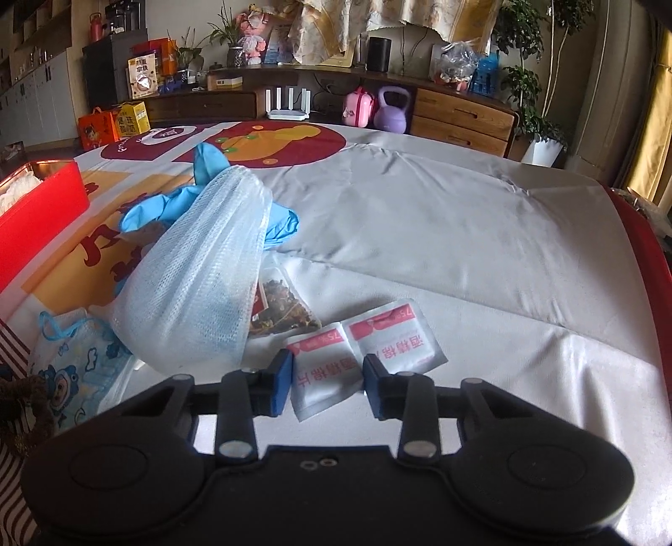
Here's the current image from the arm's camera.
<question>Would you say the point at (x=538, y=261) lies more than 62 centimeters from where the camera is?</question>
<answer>nope</answer>
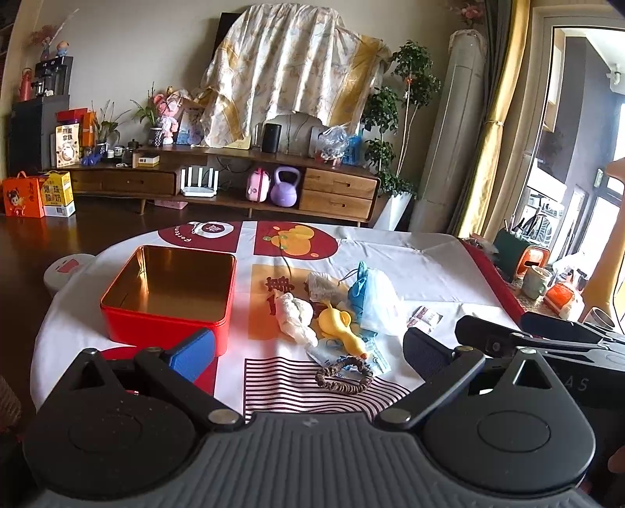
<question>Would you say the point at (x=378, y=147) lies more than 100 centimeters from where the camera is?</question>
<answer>yep</answer>
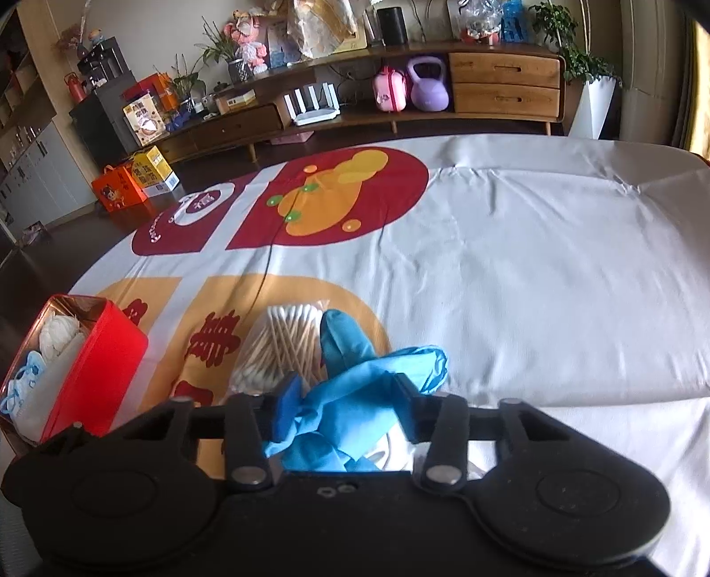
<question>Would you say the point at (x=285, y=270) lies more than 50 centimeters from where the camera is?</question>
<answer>nope</answer>
